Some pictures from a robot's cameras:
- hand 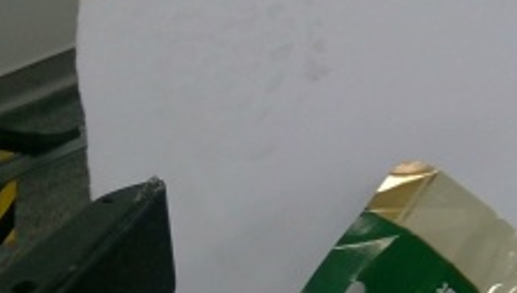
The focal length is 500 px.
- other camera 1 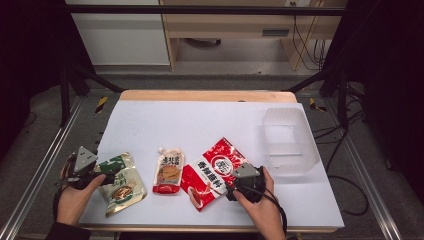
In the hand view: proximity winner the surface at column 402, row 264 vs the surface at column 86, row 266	the surface at column 86, row 266
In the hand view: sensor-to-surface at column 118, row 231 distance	7.9 cm
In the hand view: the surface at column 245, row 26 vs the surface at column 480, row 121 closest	the surface at column 480, row 121
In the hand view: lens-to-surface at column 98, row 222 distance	8.2 cm
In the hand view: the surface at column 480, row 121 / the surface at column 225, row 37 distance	15.9 cm
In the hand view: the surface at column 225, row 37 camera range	30.3 cm
